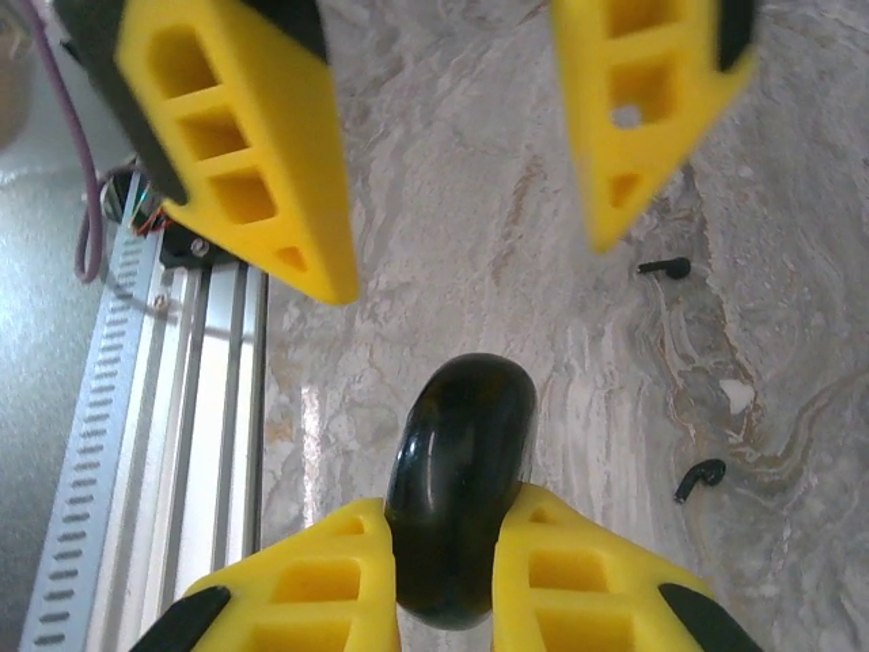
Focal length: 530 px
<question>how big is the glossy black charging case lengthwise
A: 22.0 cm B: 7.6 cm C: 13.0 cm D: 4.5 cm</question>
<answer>D</answer>
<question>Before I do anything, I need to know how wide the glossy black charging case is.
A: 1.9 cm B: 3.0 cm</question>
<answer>A</answer>
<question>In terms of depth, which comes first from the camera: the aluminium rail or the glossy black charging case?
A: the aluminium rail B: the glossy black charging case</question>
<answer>B</answer>
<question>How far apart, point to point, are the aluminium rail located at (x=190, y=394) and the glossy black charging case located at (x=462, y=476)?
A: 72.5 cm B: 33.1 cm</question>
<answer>B</answer>
